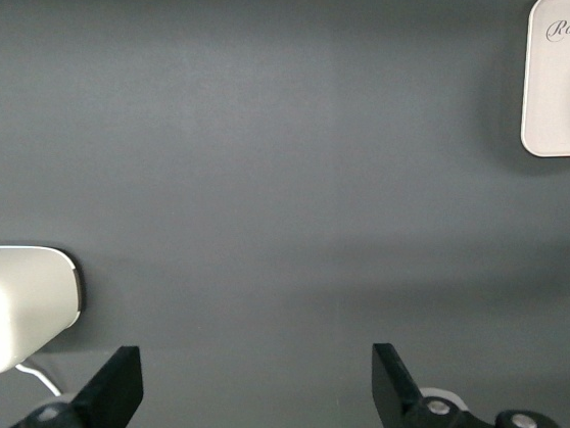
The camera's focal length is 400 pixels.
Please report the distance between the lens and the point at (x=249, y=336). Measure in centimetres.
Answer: 63 cm.
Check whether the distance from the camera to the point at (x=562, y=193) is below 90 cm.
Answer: Yes.
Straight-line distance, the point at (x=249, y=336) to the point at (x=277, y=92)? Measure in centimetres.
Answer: 38 cm.
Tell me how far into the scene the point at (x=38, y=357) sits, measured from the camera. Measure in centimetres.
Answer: 65 cm.
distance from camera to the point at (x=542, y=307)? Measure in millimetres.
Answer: 614 mm.
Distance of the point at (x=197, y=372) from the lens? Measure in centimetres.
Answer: 64 cm.
